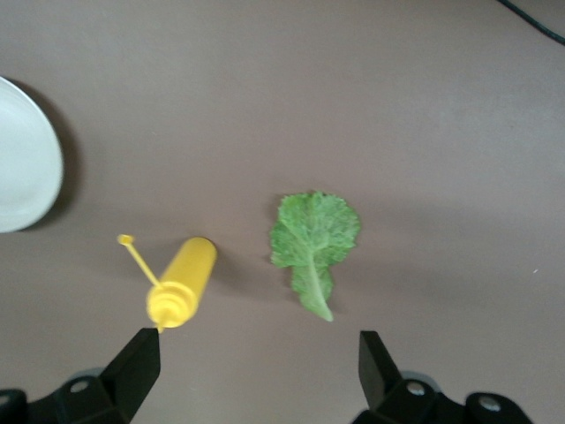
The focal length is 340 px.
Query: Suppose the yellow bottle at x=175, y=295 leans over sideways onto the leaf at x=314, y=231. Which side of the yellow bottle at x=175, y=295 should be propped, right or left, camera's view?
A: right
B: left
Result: A
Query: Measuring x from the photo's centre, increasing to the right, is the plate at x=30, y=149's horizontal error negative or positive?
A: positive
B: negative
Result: B
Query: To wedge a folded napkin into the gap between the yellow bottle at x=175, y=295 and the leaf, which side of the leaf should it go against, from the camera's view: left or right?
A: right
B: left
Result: B
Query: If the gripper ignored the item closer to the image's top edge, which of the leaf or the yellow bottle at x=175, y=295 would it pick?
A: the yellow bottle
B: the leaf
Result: A
